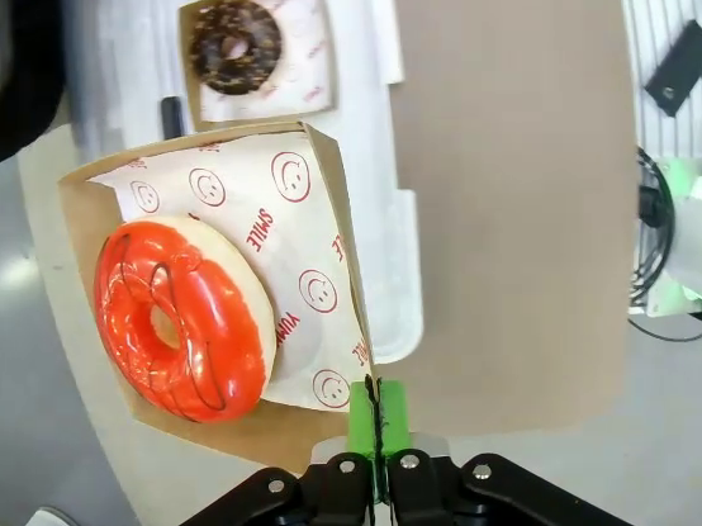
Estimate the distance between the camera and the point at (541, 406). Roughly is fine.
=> 20 inches
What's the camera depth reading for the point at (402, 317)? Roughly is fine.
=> 18 inches
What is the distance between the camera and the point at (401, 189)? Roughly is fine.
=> 17 inches
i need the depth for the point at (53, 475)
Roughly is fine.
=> 78 inches
